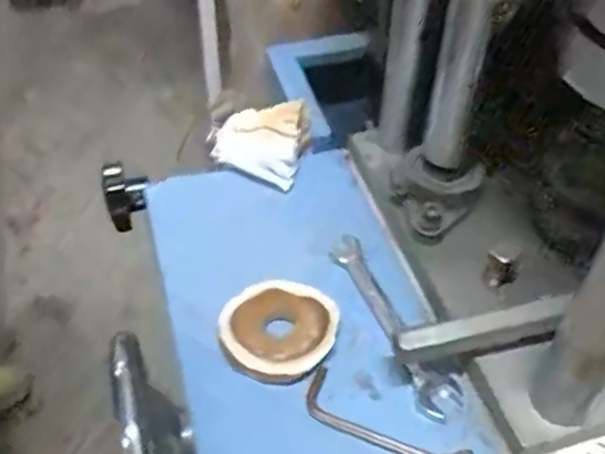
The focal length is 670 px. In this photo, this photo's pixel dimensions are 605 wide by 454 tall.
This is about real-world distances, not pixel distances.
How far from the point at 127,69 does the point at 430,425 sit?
202.1 centimetres

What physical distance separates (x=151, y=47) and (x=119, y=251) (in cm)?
75.5

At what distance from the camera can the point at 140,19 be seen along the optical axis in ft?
7.452

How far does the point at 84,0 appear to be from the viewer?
229.9 centimetres

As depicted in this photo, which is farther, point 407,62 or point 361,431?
point 407,62

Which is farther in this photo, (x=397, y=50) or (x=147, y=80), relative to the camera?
(x=147, y=80)

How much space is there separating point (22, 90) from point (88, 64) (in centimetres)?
24.4

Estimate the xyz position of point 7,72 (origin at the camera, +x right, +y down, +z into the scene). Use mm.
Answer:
(-893, -467, 2030)

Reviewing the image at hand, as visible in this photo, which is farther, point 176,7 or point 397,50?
point 176,7

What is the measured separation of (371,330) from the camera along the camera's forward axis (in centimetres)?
42.5

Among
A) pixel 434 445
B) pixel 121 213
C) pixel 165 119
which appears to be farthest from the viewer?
pixel 165 119

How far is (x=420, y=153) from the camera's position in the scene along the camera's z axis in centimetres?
47.2

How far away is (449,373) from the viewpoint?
1.313 feet

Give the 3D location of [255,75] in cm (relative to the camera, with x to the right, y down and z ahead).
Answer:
(-10.2, -32.7, 145.9)

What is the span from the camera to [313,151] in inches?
21.80

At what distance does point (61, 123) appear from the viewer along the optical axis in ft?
6.620

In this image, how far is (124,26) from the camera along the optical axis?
2263 mm

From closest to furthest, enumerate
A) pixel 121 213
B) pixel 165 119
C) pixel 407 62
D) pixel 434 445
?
1. pixel 434 445
2. pixel 407 62
3. pixel 121 213
4. pixel 165 119

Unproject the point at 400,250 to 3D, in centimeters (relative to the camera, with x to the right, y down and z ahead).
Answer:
(6.9, 1.7, 46.9)

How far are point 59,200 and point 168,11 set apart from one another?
791 millimetres

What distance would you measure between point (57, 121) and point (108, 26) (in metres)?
0.437

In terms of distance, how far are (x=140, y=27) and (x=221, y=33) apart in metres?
0.889

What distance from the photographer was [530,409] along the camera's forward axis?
367mm
